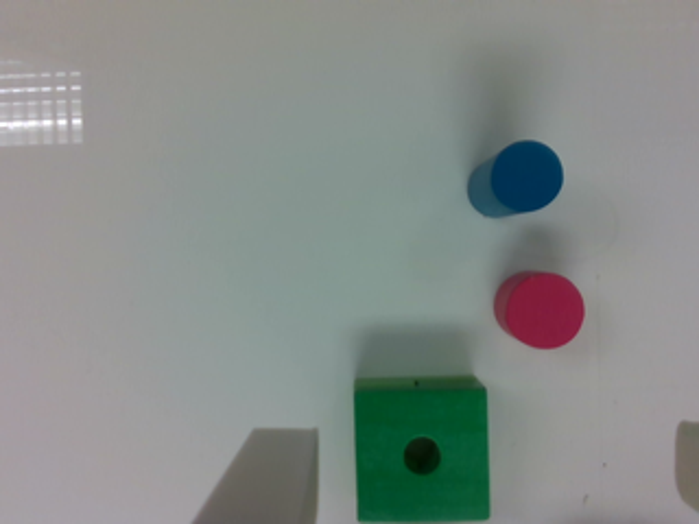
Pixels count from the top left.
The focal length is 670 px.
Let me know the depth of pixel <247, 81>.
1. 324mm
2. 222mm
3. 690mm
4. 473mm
1.
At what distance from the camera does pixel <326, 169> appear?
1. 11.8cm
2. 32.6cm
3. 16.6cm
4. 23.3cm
2.
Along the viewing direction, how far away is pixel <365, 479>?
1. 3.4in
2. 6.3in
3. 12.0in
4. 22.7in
3.
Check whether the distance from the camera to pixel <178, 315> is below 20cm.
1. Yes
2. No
2.
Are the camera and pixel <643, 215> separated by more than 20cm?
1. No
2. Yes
2.
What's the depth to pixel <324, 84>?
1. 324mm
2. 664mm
1.
